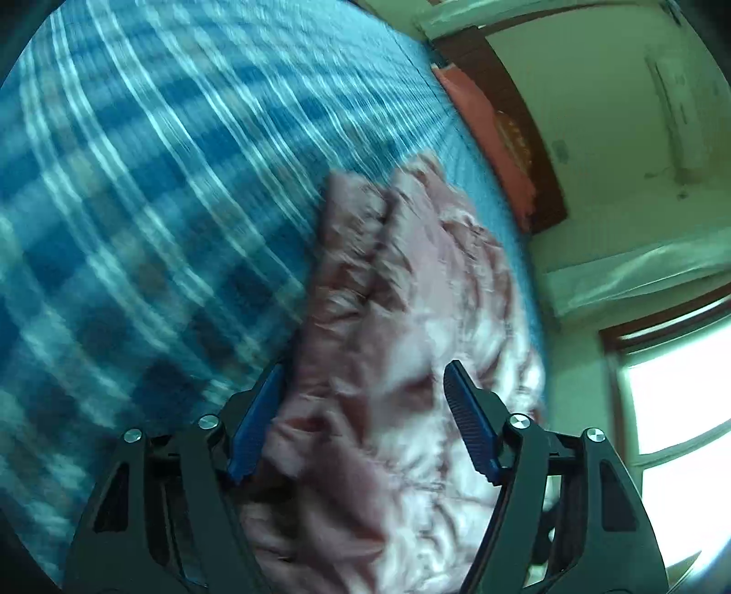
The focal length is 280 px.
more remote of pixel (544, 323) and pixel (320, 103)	Pixel (544, 323)
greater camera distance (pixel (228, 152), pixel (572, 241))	Pixel (572, 241)
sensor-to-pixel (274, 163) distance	5.4 inches
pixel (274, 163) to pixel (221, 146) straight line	1.3 inches
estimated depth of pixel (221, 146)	4.4 inches
